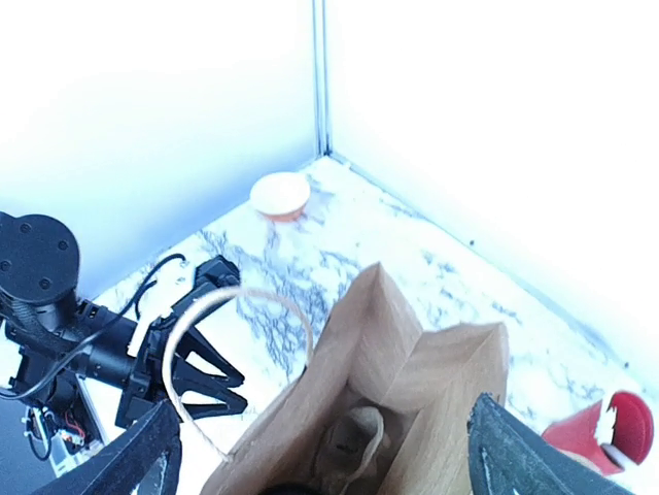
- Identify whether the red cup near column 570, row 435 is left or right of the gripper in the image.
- Right.
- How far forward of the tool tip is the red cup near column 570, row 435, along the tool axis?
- 12.6cm.
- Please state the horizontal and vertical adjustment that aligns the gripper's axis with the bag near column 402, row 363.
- Right 6.6cm; down 11.8cm.
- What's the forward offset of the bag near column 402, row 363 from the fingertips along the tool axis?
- 14.1cm.
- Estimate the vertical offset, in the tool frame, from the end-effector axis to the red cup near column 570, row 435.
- Down 27.5cm.
